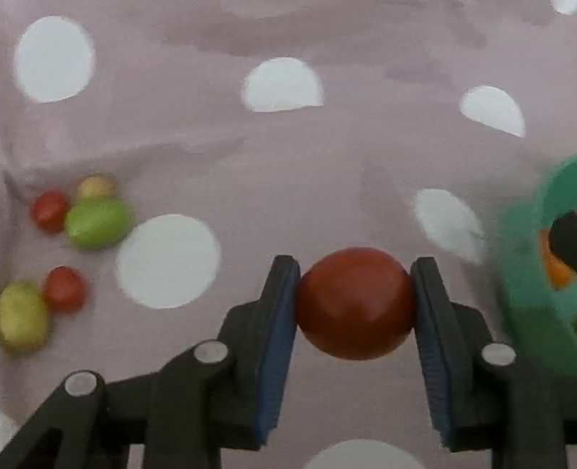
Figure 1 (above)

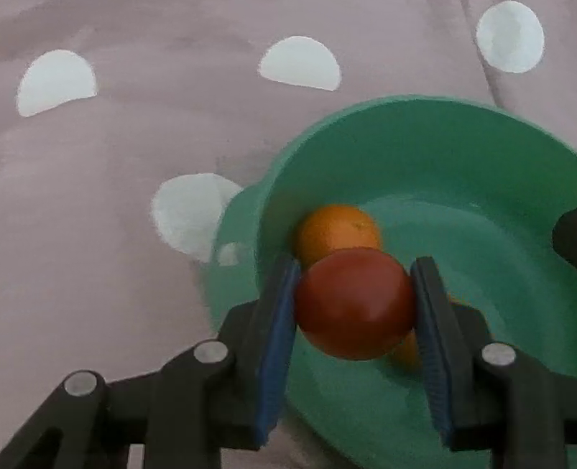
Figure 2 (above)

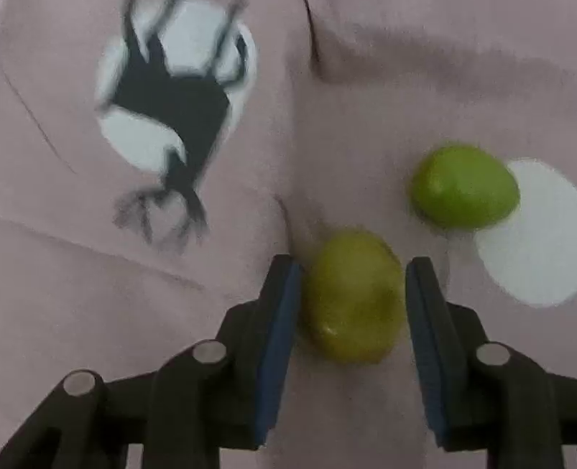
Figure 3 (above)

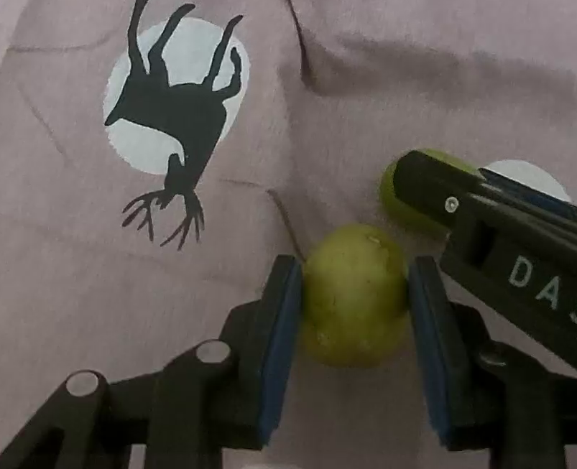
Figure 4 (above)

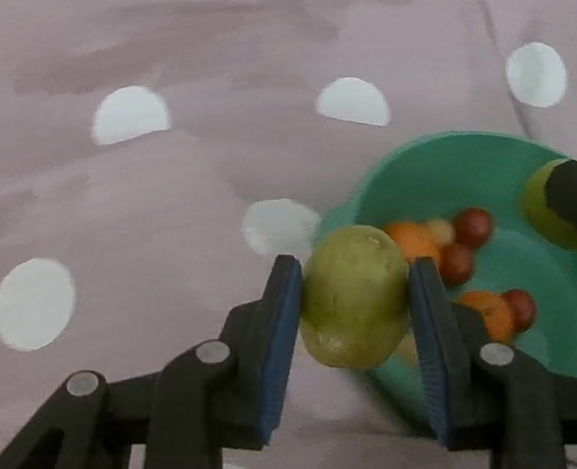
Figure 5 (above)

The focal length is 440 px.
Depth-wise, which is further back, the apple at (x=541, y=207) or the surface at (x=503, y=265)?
I'd go with the surface at (x=503, y=265).
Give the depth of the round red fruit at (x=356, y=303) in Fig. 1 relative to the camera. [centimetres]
Close to 10.6 cm.
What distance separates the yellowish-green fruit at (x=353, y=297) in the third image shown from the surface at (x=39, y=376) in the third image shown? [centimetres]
I get 11.5 cm.
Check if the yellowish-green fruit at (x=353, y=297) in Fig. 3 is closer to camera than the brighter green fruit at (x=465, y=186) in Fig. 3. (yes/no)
Yes.
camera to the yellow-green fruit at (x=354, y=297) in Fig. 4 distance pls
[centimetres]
I'd estimate 11.6 cm.
